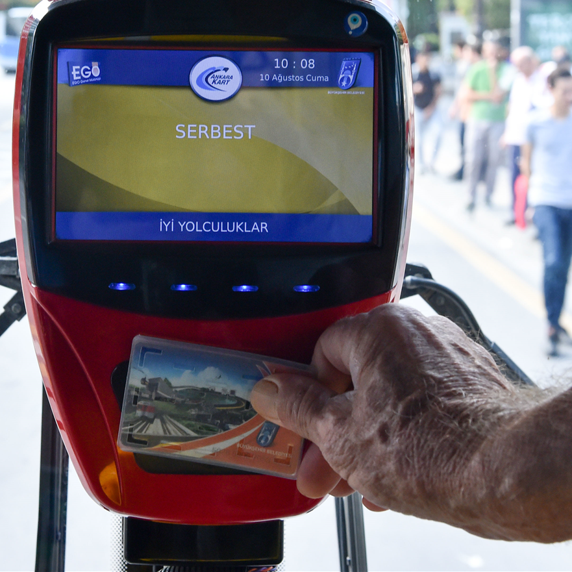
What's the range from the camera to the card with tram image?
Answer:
0.647m
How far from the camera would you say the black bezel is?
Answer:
0.647m
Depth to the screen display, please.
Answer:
0.641m
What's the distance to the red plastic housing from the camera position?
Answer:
0.656m
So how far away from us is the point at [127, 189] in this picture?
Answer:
0.644m
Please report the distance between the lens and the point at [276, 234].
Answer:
0.648m
